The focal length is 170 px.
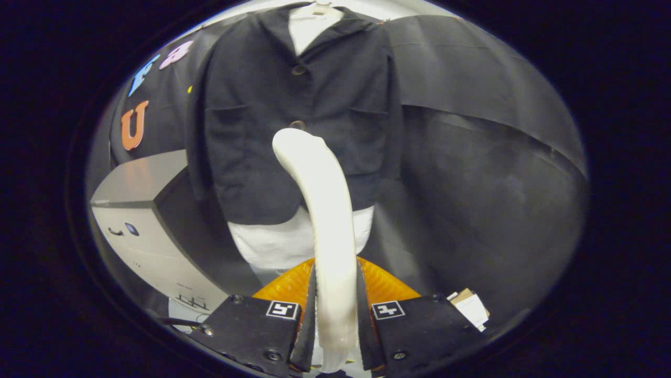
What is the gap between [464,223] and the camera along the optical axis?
0.439 meters

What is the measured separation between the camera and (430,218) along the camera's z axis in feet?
1.837

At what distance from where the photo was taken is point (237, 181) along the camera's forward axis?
0.240 metres

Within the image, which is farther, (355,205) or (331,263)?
(355,205)

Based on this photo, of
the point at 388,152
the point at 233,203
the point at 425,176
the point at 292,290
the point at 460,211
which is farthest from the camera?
the point at 425,176

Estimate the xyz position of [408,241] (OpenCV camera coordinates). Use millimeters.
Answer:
(298, 250, 672)

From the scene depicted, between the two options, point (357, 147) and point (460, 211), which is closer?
point (357, 147)

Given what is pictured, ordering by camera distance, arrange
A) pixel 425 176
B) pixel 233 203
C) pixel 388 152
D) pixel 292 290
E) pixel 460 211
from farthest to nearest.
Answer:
pixel 425 176 > pixel 460 211 > pixel 388 152 > pixel 233 203 > pixel 292 290

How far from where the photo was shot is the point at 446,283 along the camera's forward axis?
503mm

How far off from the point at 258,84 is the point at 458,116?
0.526m

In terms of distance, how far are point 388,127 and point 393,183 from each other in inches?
15.57

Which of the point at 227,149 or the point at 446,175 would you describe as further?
the point at 446,175

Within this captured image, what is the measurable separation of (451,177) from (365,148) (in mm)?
347

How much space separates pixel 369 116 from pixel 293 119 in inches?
5.40

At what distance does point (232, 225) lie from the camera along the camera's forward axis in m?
0.283

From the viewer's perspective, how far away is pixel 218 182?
230 millimetres

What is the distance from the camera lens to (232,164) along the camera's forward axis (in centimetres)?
22.5

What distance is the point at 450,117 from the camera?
393mm

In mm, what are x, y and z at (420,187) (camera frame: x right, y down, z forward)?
(296, -21, 574)

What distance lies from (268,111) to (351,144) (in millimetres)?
158

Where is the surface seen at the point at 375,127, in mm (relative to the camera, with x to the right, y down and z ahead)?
(67, -141, 294)

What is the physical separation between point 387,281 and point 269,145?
247 mm

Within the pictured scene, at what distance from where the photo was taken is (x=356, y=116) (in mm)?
268
